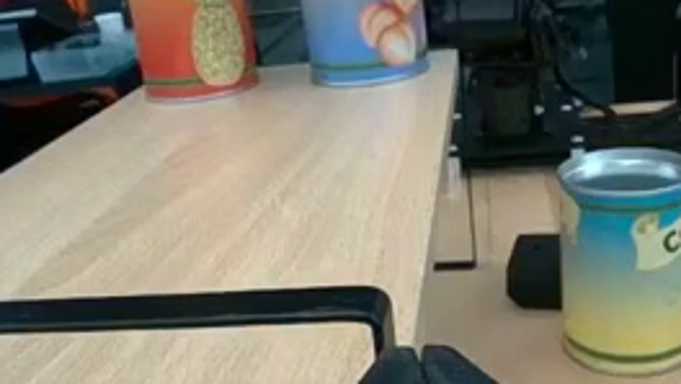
measured depth of point <424, 143>: 0.34 m
camera depth of point <122, 284>: 0.24 m
est. distance point <122, 284> to point <153, 81>: 0.26 m
lens-to-point <463, 380> distance: 0.09 m
point <401, 246> observed depth: 0.24 m
true distance point <401, 246> to point <463, 380>: 0.15 m
spatial distance point <604, 333> to point <328, 39>: 0.21 m
point <328, 39> camera distance: 0.45 m
